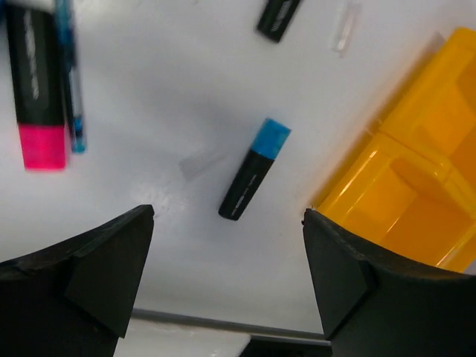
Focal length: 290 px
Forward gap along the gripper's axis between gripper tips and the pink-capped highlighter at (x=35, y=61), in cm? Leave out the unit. 8.6
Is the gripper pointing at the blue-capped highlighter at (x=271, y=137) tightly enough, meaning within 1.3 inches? No
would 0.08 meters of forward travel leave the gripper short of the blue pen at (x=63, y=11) Yes
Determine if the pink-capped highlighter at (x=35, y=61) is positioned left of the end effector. Yes
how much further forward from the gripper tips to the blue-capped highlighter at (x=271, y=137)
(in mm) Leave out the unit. 117
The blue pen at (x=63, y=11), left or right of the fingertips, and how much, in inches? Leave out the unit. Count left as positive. 4.0
